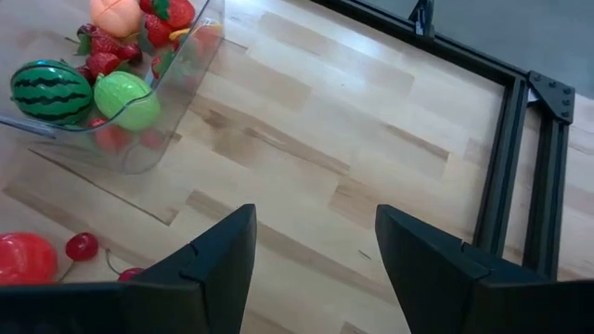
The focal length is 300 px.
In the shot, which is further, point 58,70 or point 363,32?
point 363,32

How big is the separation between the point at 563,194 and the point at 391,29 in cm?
29.4

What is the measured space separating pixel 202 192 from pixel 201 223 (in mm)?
31

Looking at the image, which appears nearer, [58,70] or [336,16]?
[58,70]

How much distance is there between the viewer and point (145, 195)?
29.6 centimetres

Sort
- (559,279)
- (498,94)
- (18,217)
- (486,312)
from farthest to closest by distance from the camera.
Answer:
(498,94)
(559,279)
(18,217)
(486,312)

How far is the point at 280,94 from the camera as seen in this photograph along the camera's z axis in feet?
1.190

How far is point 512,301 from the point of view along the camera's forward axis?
51 millimetres

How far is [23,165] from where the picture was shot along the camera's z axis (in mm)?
294

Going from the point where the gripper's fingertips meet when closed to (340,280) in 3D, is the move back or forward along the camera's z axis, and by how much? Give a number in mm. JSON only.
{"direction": "forward", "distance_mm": 175}

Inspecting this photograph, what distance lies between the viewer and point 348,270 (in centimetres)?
28.8

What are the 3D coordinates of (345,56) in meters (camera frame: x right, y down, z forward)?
(0.066, -0.145, 0.399)

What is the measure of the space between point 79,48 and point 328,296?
1.225 ft

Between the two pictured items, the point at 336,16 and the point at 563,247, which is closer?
the point at 563,247

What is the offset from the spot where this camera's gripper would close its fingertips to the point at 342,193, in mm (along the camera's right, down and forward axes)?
(38, 10, 211)

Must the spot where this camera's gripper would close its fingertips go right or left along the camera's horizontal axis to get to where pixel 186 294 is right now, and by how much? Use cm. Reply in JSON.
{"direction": "left", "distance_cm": 2.9}

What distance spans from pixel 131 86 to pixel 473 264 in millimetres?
317

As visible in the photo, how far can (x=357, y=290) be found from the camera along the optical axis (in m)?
0.282

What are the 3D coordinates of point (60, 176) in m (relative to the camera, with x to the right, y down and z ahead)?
(-0.231, 0.011, 0.294)

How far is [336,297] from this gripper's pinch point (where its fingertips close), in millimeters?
199

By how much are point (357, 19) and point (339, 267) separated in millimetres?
337

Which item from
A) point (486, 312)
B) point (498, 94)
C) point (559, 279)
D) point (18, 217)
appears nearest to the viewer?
point (486, 312)

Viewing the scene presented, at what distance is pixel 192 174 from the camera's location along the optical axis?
31.0cm

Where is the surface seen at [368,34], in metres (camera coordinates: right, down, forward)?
(0.102, -0.183, 0.420)

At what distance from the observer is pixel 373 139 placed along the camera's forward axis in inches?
13.84

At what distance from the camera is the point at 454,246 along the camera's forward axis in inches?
2.87

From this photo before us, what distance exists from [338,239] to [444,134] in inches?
7.46
